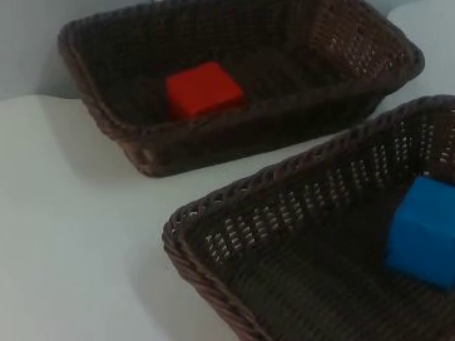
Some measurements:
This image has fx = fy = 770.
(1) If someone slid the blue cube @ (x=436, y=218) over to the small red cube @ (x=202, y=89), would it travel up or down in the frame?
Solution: up
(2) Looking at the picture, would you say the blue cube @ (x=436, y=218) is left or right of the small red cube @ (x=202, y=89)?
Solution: right
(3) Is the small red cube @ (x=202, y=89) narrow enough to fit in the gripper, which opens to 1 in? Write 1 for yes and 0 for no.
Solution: 0
